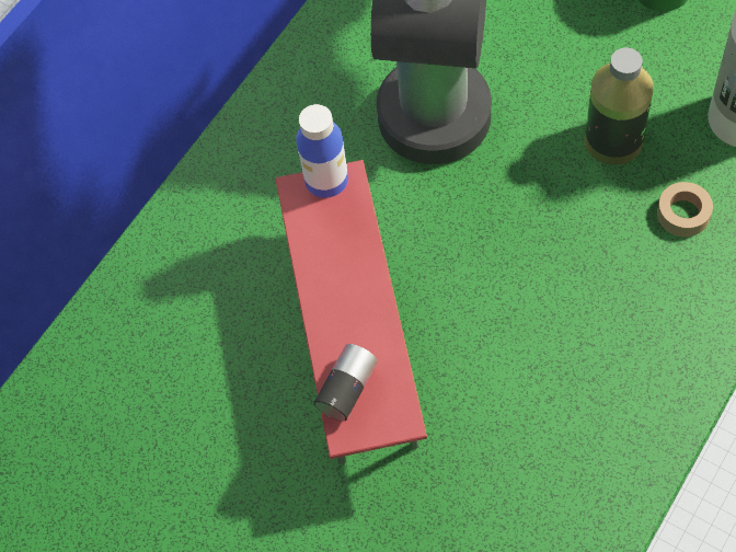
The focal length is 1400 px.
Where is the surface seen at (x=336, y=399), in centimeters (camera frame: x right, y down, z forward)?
(-2.7, 10.7, 121.4)

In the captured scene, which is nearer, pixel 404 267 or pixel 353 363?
pixel 353 363

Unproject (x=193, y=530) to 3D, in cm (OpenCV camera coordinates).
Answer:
(-16.3, 23.7, 130.2)

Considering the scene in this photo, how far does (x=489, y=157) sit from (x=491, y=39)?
15.2cm

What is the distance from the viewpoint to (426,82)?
1377 millimetres

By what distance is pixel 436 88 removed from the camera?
1.386m

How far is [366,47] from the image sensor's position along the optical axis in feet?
5.064

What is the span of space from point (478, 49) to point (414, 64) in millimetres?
67

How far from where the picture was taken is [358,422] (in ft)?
4.061

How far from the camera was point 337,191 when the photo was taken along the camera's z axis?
134.2cm

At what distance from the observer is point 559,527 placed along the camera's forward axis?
1.280 m

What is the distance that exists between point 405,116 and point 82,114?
1.338 ft

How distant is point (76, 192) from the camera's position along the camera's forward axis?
1.693 metres

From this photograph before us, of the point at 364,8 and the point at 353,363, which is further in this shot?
the point at 364,8

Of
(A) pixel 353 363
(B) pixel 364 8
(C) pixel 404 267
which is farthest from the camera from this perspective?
(B) pixel 364 8

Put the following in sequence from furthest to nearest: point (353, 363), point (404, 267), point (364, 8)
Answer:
point (364, 8) > point (404, 267) > point (353, 363)

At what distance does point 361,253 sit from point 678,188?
34.2 cm

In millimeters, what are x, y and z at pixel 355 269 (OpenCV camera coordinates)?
(-12, -6, 1308)

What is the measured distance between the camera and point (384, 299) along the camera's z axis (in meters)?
1.292

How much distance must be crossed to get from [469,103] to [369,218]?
0.206 meters

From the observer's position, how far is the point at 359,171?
1358mm

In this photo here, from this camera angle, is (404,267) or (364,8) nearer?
(404,267)

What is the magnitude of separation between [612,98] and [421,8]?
21.5 cm
